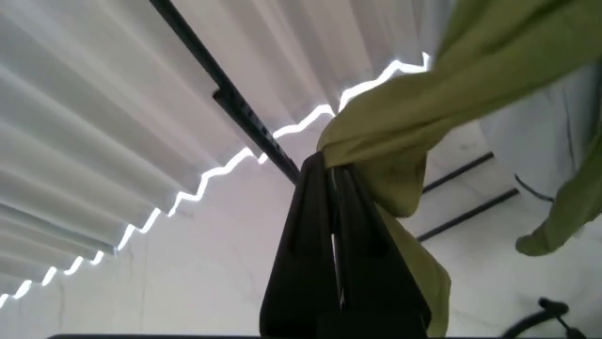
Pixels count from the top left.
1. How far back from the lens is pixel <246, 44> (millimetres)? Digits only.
1153
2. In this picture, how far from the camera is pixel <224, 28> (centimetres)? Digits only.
109
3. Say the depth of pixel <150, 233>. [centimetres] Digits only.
157
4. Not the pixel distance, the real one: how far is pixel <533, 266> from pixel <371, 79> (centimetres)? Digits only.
96
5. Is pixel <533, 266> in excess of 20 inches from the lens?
Yes.
